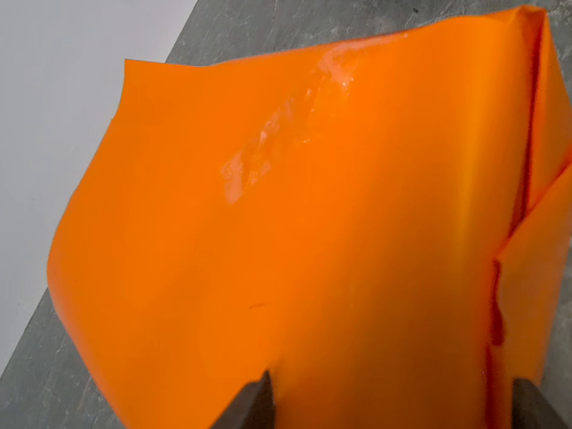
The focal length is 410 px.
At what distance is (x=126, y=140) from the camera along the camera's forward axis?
0.691 ft

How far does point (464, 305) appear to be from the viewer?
75mm

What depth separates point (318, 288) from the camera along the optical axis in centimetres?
10.2

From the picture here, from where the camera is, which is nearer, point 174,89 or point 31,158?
point 174,89

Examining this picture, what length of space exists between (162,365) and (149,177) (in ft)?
0.240

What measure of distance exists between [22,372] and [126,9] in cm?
36.2

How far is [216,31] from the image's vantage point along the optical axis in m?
0.423

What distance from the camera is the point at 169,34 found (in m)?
0.514

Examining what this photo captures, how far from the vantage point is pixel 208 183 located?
0.155 metres

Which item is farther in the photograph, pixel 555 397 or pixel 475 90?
pixel 555 397

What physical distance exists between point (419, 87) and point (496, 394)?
0.209ft

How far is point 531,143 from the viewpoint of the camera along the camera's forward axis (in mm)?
79

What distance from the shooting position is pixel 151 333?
0.154m

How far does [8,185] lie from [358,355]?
1.668 ft

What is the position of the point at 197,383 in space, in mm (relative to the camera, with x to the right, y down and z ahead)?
(-22, 43, 129)

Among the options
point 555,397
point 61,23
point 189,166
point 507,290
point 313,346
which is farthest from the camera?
point 61,23

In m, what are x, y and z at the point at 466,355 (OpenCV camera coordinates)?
(0.034, 0.025, 0.074)

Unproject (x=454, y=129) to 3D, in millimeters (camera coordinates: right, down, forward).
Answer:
(36, -17, 82)

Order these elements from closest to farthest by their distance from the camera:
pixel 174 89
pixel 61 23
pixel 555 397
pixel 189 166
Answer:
pixel 555 397, pixel 189 166, pixel 174 89, pixel 61 23

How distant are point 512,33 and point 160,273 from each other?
0.133 meters

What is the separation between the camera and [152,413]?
14.2 centimetres

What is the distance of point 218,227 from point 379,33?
160 millimetres
